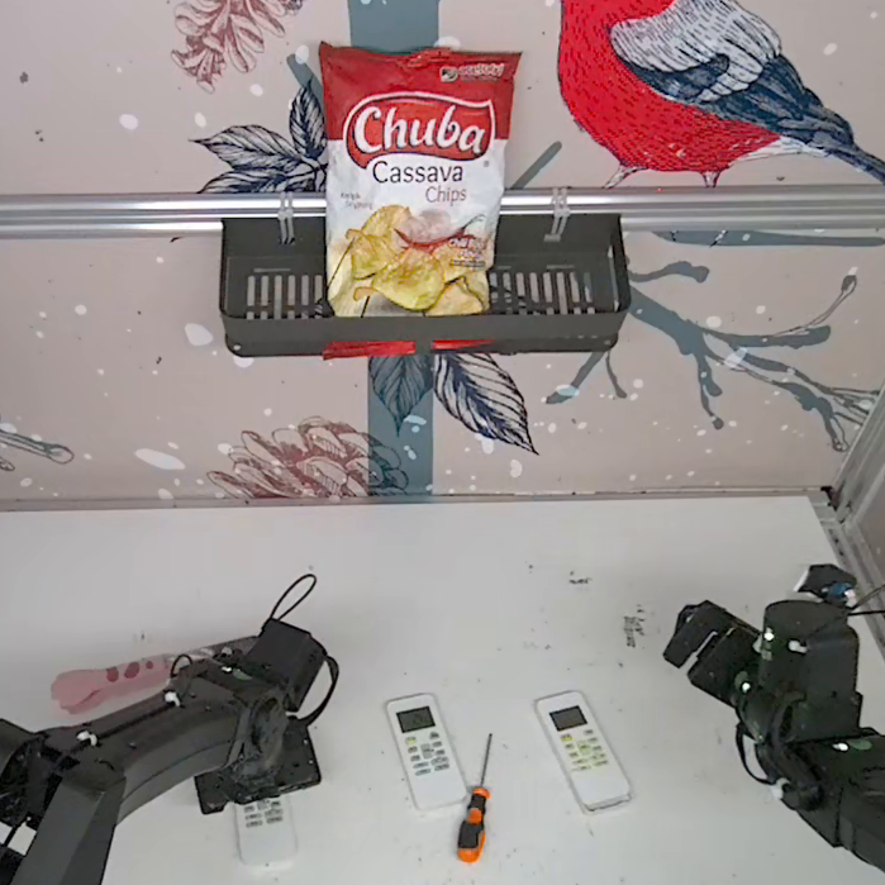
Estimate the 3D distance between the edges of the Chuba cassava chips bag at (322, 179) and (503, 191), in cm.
17.3
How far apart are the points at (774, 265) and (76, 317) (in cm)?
79.6
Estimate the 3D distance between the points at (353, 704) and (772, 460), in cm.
66.5
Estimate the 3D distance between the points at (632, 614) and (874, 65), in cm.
59.9
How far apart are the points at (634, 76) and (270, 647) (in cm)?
65.0
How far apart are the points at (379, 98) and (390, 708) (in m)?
0.603
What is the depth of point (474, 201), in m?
0.875
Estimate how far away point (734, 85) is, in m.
0.892
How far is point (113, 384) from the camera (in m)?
1.151
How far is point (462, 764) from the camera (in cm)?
97.6
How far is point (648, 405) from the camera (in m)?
1.176
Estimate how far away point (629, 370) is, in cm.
114.3
